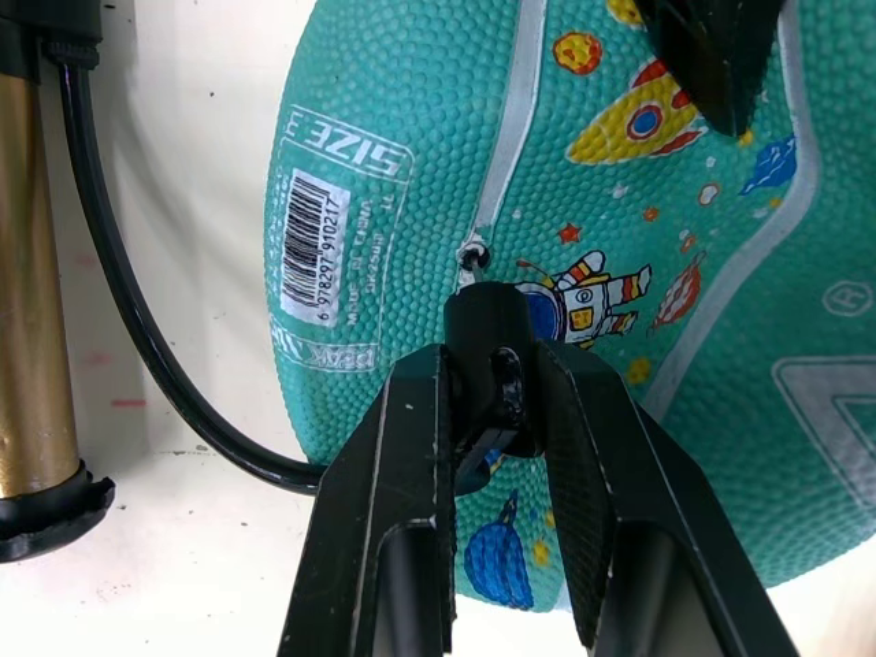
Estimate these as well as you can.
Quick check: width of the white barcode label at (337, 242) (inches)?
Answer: approximately 0.5 in
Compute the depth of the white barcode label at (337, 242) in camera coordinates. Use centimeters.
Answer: approximately 10.9 cm
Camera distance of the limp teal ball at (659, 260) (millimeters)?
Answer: approximately 114 mm
